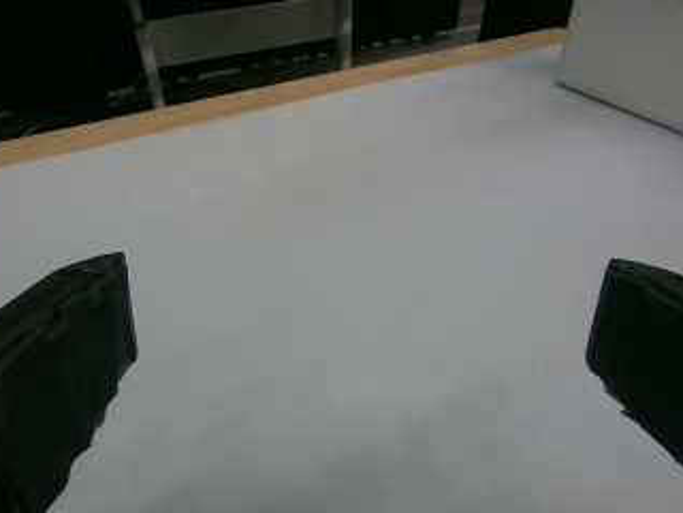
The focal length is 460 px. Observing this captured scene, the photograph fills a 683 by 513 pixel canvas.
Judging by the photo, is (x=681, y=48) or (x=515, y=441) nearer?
(x=515, y=441)

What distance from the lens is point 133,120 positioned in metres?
0.436

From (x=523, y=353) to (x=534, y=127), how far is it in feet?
0.802

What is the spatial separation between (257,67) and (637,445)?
225.1 cm

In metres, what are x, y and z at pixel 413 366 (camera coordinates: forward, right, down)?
(0.211, 0.032, 0.050)

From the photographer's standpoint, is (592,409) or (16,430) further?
(592,409)

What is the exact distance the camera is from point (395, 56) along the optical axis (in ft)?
7.635

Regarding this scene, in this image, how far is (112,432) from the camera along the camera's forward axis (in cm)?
18.3

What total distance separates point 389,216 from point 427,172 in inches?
2.50

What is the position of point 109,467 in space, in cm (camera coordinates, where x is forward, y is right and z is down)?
(17.3, -8.9, 8.1)

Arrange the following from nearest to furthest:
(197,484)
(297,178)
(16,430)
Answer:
(16,430), (197,484), (297,178)

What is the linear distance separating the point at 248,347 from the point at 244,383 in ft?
0.065

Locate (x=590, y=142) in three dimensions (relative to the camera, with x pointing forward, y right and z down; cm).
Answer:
(37.5, 19.6, -9.0)

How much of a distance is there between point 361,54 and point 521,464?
8.118ft

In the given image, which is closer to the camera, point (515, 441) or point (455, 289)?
point (515, 441)

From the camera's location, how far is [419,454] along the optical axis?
181 millimetres

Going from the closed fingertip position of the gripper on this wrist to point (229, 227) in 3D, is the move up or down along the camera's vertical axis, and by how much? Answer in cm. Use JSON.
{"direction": "up", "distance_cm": 2.6}

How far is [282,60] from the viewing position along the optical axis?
7.199 feet

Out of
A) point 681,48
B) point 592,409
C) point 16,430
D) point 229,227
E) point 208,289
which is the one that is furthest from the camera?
point 681,48

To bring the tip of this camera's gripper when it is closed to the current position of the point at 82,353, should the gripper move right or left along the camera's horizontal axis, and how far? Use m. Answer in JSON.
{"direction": "left", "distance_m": 0.045}

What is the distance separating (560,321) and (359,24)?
240.4cm

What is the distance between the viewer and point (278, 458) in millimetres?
178

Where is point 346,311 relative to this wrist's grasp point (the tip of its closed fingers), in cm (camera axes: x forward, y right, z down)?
(12.2, -0.1, 2.0)

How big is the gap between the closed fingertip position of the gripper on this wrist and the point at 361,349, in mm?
110

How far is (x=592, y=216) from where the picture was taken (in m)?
0.301

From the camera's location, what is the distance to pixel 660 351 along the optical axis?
0.079 meters

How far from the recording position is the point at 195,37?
1.574 meters
